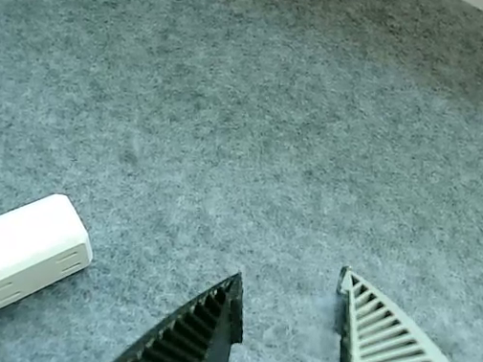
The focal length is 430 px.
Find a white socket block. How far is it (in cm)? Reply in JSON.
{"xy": [20, 253], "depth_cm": 13.8}
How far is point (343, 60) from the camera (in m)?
0.259
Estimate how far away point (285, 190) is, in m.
0.208
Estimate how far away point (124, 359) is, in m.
0.091
